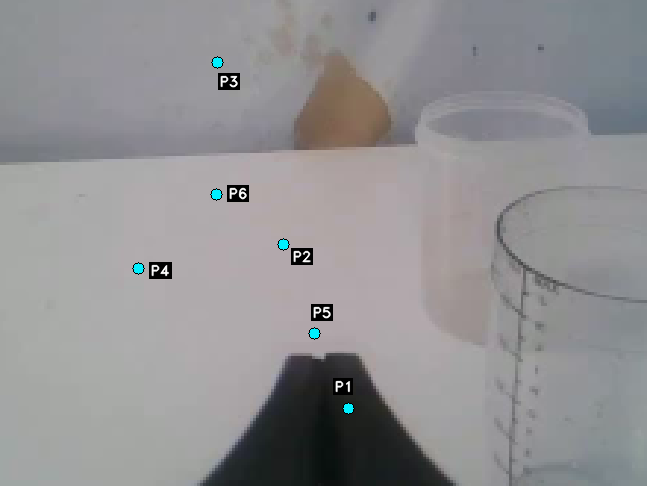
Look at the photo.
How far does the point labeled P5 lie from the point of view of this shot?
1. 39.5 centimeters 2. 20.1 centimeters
1

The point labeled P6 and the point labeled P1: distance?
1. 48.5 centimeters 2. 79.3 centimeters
1

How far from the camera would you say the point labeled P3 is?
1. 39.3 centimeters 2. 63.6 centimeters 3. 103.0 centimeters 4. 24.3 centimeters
2

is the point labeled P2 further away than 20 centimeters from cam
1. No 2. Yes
2

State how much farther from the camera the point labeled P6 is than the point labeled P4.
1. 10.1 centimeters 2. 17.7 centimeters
1

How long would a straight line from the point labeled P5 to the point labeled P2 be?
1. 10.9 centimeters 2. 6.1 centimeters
1

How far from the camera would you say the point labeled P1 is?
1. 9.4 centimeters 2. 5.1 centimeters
1

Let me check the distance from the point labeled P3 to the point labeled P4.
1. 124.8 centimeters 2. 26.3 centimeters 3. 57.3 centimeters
2

